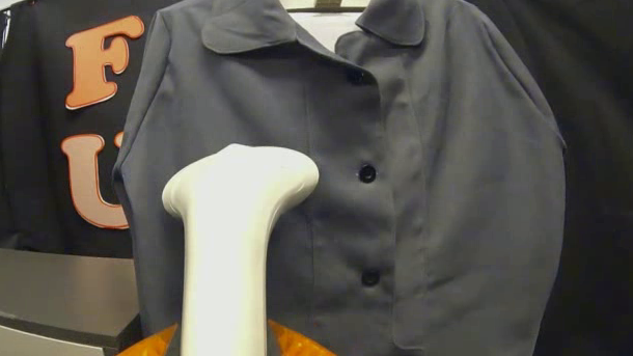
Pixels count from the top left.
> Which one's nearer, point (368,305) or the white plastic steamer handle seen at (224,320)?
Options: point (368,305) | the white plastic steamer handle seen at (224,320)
the white plastic steamer handle seen at (224,320)
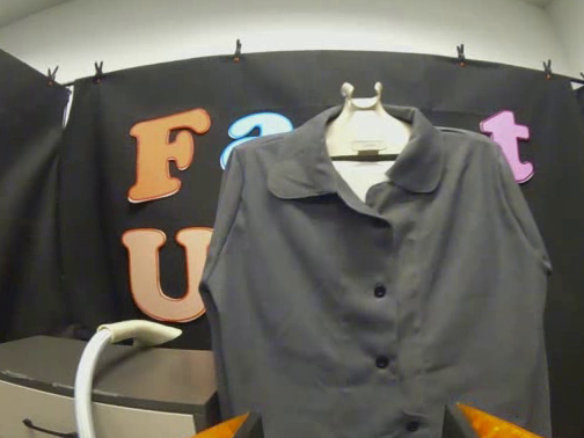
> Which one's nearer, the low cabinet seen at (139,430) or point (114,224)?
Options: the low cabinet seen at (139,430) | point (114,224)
the low cabinet seen at (139,430)
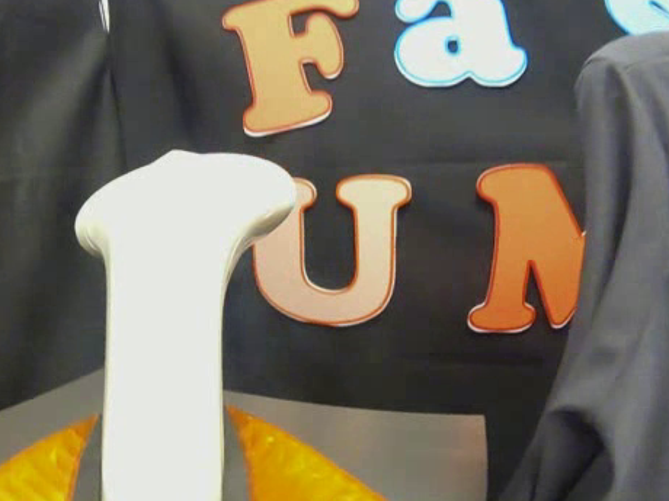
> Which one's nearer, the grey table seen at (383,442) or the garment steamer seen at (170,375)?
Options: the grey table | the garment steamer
the garment steamer
